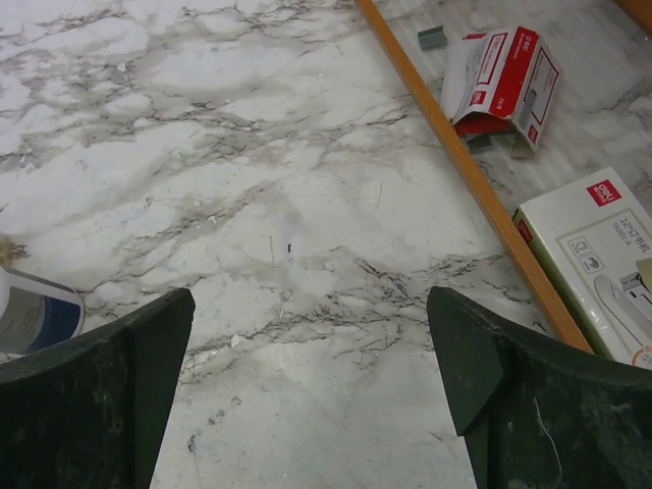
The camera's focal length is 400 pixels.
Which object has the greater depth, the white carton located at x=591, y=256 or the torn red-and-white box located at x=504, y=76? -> the torn red-and-white box
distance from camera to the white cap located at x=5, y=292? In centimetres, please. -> about 22.4 cm
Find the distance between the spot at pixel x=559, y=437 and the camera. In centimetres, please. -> about 6.9 cm
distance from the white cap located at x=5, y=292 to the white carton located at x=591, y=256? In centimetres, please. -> about 31.9 cm
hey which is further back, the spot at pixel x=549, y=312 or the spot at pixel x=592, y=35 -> the spot at pixel x=592, y=35
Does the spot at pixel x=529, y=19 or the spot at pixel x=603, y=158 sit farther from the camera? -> the spot at pixel x=529, y=19
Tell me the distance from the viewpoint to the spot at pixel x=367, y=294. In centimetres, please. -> about 25.5 cm
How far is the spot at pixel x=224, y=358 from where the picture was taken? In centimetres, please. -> about 25.6 cm
